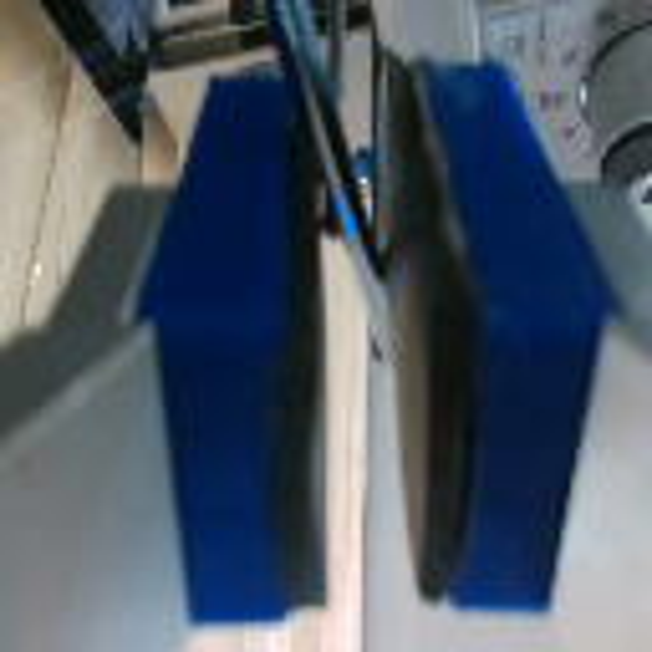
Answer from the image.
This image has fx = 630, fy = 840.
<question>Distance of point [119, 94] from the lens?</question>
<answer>0.209 metres</answer>
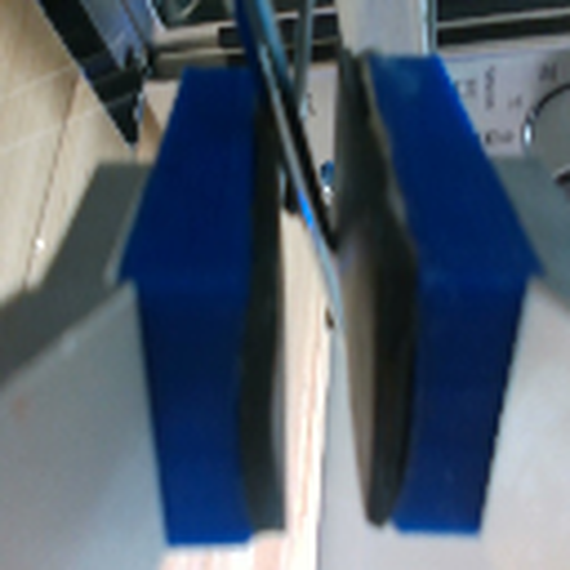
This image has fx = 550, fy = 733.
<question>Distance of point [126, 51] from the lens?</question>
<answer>0.202 metres</answer>
